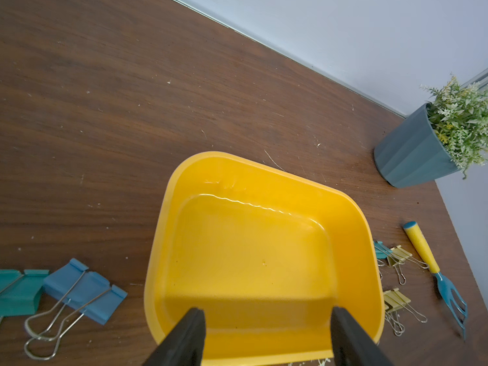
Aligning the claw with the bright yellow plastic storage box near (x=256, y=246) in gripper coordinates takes 0.010 metres left and 0.092 metres down.
